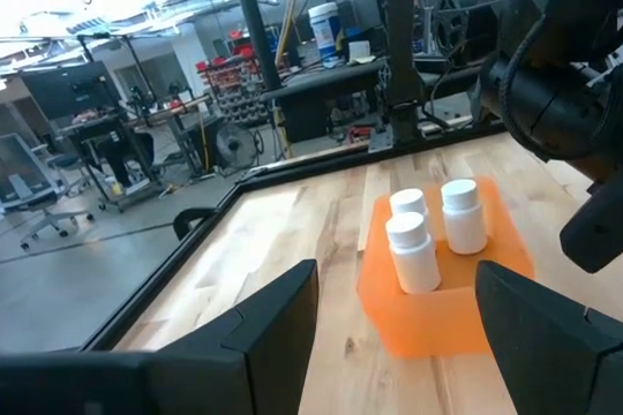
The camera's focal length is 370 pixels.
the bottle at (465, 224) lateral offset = Right by 8.5 cm
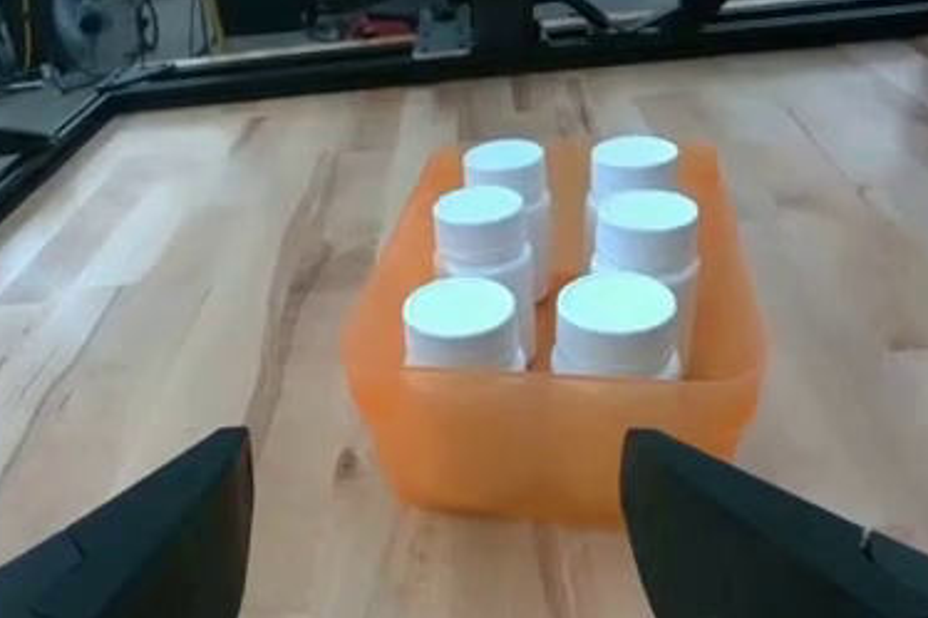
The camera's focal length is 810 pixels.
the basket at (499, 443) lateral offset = Right by 3.3 cm
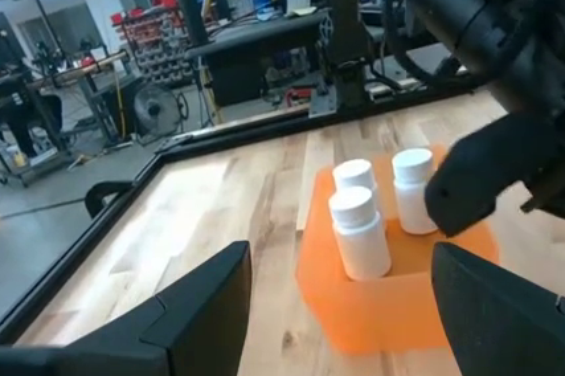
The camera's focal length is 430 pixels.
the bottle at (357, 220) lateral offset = Right by 3.1 cm
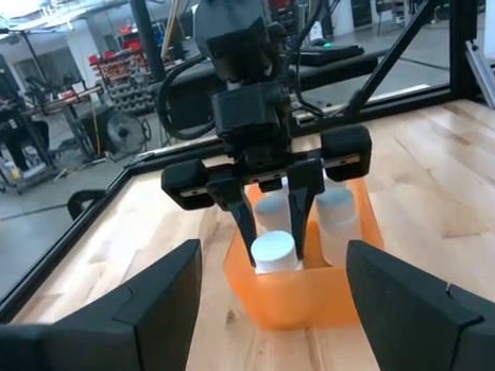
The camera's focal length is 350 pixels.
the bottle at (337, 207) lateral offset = Right by 7.6 cm
